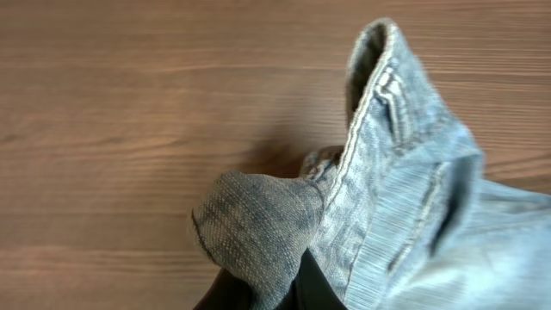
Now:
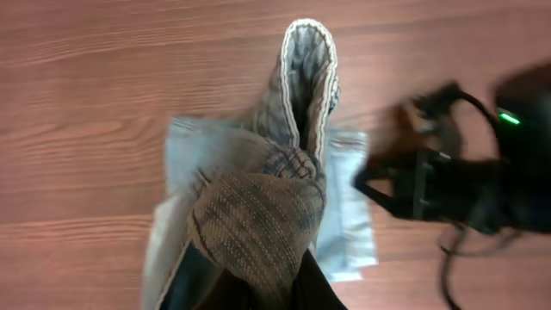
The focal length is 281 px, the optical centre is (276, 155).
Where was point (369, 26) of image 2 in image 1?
[514, 76]
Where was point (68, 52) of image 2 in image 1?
[203, 63]
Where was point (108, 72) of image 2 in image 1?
[244, 89]
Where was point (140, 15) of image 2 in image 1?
[287, 36]
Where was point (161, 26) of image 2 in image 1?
[308, 49]
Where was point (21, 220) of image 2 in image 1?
[114, 246]
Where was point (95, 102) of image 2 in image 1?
[226, 118]
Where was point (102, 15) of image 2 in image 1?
[247, 31]
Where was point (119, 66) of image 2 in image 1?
[258, 84]
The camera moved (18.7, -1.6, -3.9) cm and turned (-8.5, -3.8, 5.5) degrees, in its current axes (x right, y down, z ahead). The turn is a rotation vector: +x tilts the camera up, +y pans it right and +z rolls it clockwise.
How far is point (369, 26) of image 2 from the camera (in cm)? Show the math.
Same point in image 1: (514, 76)
Lens distortion: small
Without the rotation = (514, 76) rotated by (8.5, 3.8, -5.5) degrees = (553, -5)
Parallax in x = 553 - 369 = 184 px
Pixels from centre = 553 - 276 = 277 px
Depth = (focal length * move right - pixels from centre * move ahead) / parallax = (281 * 18.7 - 277 * (-3.9)) / 184 = (5254.7 - (-1080.3)) / 184 = 6335 / 184 = 34.4 cm
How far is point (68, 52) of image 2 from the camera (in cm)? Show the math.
Same point in image 1: (203, 63)
Lens distortion: small
Without the rotation = (203, 63) rotated by (8.5, 3.8, -5.5) degrees = (208, 23)
Parallax in x = 208 - 68 = 140 px
Pixels from centre = 208 - 276 = -68 px
Depth = (focal length * move right - pixels from centre * move ahead) / parallax = (281 * 18.7 - (-68) * (-3.9)) / 140 = (5254.7 - 265.2) / 140 = 4989.5 / 140 = 35.6 cm
